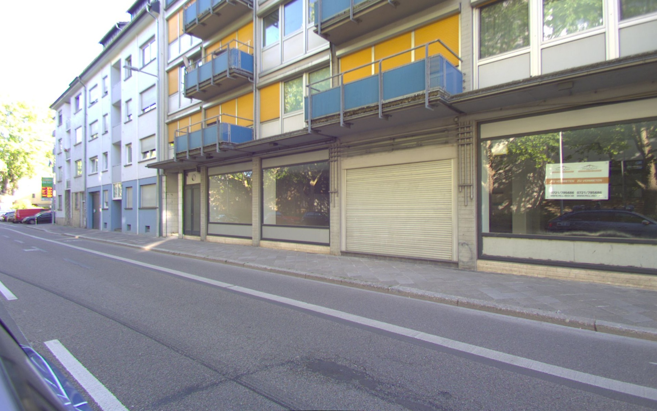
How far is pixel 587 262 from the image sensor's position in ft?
21.5

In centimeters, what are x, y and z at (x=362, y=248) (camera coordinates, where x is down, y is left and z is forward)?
(126, -115, 994)

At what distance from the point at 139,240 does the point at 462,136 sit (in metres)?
16.7

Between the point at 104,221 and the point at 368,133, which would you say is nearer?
the point at 368,133

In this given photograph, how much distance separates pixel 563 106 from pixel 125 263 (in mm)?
12063

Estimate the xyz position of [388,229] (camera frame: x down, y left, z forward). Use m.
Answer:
(0.68, -1.80, 9.39)

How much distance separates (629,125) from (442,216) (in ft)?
12.8

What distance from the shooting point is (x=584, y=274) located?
654cm

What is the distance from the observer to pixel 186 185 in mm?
17192

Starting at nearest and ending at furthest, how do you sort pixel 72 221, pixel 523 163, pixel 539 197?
pixel 523 163 < pixel 539 197 < pixel 72 221

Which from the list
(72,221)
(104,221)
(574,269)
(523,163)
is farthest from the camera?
(72,221)

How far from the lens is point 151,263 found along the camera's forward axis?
10.4m

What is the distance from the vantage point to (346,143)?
1037 centimetres

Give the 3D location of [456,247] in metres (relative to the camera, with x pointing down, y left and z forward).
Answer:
(1.00, -3.17, 8.13)

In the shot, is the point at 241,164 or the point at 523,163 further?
the point at 241,164

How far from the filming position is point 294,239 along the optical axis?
11864mm

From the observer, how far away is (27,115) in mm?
74780

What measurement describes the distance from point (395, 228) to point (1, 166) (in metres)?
91.7

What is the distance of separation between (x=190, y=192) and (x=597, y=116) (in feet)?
51.2

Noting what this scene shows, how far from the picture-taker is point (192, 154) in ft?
44.8

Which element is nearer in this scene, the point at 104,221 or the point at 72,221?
the point at 104,221

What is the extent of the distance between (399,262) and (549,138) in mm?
4444

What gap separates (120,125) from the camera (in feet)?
82.7
